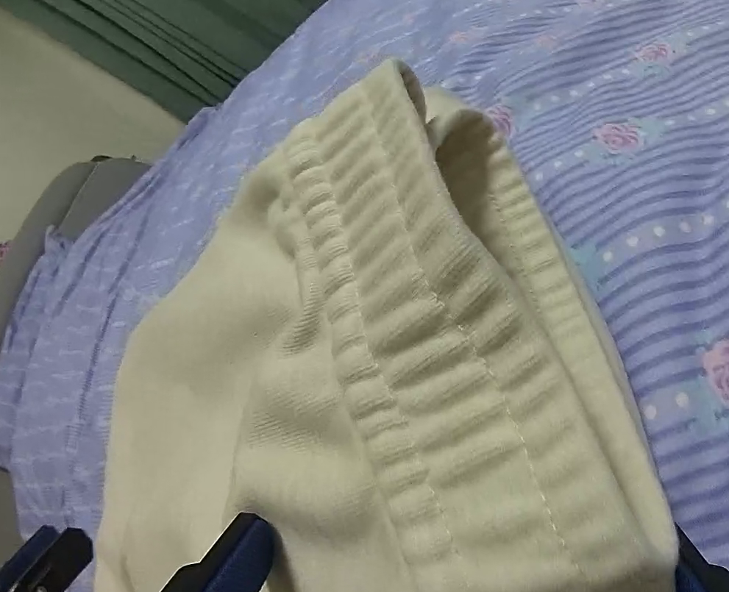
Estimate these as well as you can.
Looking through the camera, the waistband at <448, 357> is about 0.091 meters away.
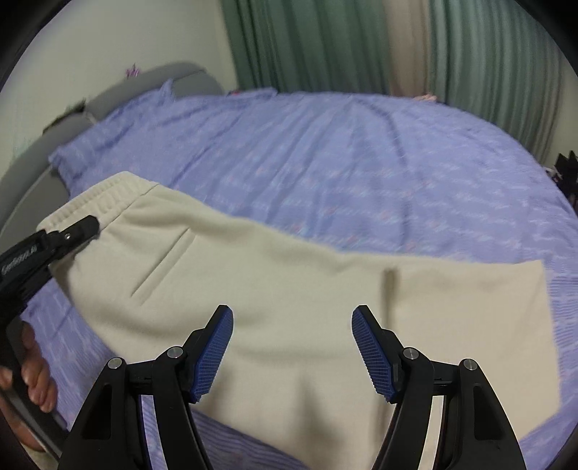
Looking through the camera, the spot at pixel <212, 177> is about 0.450 meters away.
